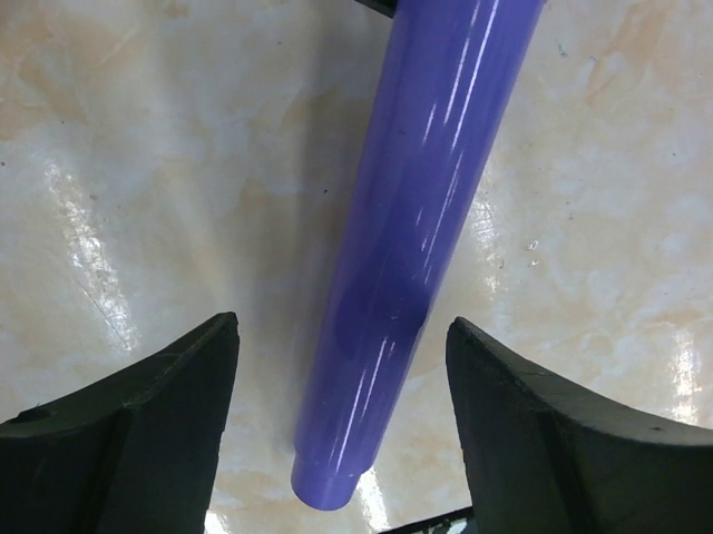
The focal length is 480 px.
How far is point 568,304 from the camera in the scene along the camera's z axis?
19.2 cm

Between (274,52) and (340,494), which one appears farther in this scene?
(340,494)

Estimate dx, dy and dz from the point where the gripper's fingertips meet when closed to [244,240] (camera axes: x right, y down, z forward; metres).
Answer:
(-0.032, -0.028, 0.014)

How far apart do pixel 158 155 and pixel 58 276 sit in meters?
0.054

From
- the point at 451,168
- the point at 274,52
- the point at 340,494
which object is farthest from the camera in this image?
the point at 340,494

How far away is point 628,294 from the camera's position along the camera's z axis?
195 millimetres

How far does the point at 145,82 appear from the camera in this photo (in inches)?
5.67

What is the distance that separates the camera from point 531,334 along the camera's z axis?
0.193 meters

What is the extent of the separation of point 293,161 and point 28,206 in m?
0.086

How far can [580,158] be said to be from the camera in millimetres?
175

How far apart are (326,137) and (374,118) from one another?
33 mm

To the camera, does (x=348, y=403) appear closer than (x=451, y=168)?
No

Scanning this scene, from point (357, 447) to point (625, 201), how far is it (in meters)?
0.133

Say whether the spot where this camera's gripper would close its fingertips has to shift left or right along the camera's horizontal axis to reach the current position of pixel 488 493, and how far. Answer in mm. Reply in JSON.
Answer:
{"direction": "right", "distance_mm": 35}

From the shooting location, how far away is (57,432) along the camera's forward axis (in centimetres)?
6.0

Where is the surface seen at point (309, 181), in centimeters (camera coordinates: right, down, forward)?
(-1.6, -2.9, 16.1)

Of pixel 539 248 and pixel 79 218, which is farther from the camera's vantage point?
pixel 539 248

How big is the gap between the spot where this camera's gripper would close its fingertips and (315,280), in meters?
0.028

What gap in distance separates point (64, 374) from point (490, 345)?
0.482 ft

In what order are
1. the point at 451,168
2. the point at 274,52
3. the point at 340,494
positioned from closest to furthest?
the point at 451,168
the point at 274,52
the point at 340,494

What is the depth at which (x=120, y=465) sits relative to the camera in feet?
0.235

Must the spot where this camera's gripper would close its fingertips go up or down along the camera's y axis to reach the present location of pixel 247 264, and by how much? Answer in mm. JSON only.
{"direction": "up", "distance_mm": 20}

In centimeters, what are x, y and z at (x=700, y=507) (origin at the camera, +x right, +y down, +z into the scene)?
(3.5, 2.4, 4.9)

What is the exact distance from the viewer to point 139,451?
0.258 ft

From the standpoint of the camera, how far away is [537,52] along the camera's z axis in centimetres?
16.1

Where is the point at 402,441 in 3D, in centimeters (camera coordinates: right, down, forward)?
(1.9, 7.2, 19.8)

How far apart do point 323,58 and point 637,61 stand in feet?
0.356
